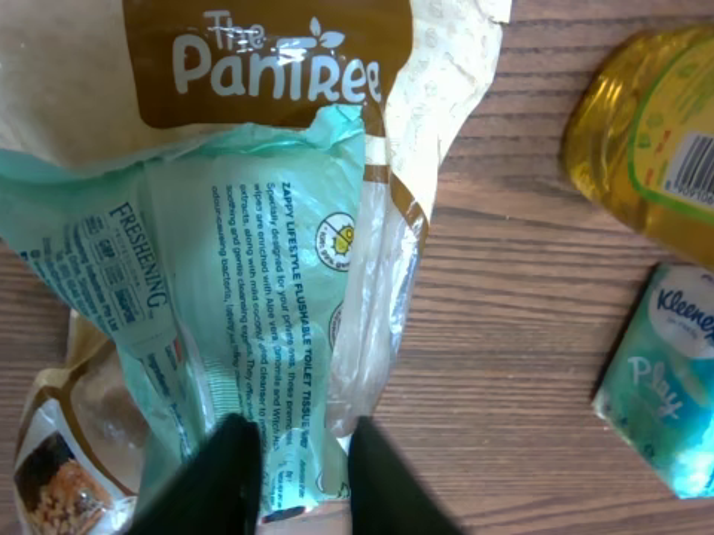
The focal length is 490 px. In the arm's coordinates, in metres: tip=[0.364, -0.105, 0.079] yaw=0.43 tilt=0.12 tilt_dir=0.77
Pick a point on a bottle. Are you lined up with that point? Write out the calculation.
Bottle: at (667, 150)
Going straight down, the gripper lands at: (266, 265)
Error right in the image ≈ 0.105 m
Error up in the image ≈ 0.049 m
Image right, in the arm's axes = (cos(yaw), sin(yaw)) = (cos(0.43), sin(0.43)) = (0.909, 0.417)
Image up, in the arm's axes = (-sin(yaw), cos(yaw)) = (-0.417, 0.909)
Move = error right × image right + error up × image up = 0.105 × (0.909, 0.417) + 0.049 × (-0.417, 0.909) = (0.075, 0.088) m
New position = tip + move = (0.364, -0.105) + (0.075, 0.088) = (0.439, -0.017) m
Length of the move = √(0.075² + 0.088²) = 0.116 m
Lined up (within 0.02 m)? 0.116 ≥ 0.02, so no
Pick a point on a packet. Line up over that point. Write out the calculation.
Packet: at (683, 399)
Going straight down, the gripper lands at: (266, 265)
Error right in the image ≈ 0.148 m
Error up in the image ≈ -0.042 m
Image right, in the arm's axes = (cos(yaw), sin(yaw)) = (cos(0.43), sin(0.43)) = (0.909, 0.417)
Image up, in the arm's axes = (-sin(yaw), cos(yaw)) = (-0.417, 0.909)
Move = error right × image right + error up × image up = 0.148 × (0.909, 0.417) + (-0.042) × (-0.417, 0.909) = (0.152, 0.024) m
New position = tip + move = (0.364, -0.105) + (0.152, 0.024) = (0.516, -0.081) m
Length of the move = √(0.152² + 0.024²) = 0.154 m
Lined up before the move (within 0.02 m)? 0.154 ≥ 0.02, so no
